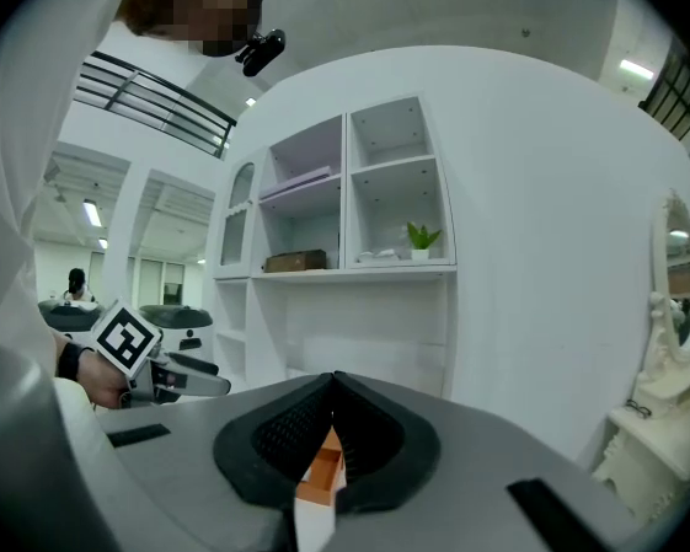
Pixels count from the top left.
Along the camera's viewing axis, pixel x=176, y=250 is 331 cm out.
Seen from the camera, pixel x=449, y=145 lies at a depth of 66 cm.
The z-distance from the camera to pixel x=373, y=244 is 72 cm.
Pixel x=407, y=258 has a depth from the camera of 67 cm.
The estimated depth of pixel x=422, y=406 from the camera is 7 cm.
